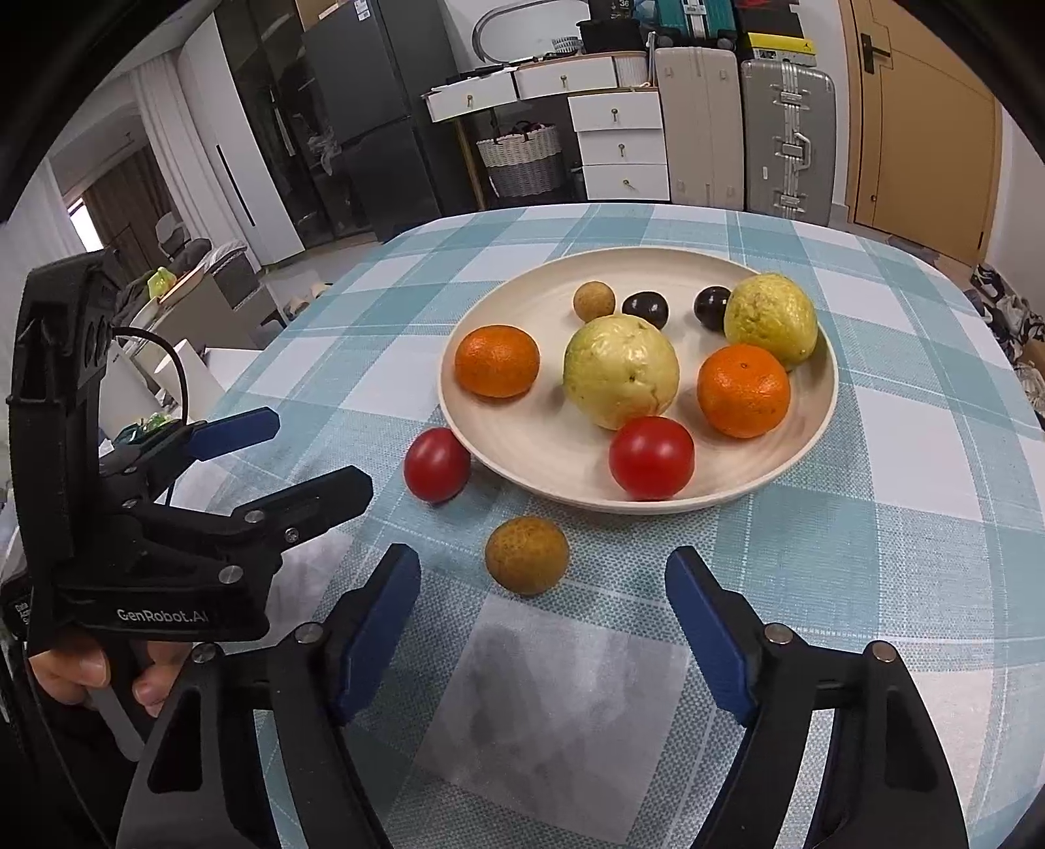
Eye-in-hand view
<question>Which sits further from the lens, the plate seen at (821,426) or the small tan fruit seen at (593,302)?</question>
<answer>the small tan fruit</answer>
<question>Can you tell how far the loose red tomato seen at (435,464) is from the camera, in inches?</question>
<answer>around 6.6 in</answer>
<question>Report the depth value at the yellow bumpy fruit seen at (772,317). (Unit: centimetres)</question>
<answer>around 15.7 cm</answer>
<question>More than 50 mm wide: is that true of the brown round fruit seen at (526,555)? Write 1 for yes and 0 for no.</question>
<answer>0</answer>
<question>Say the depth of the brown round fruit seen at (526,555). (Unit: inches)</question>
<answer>around 5.2 in</answer>
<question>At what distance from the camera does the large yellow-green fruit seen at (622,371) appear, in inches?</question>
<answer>around 5.9 in</answer>
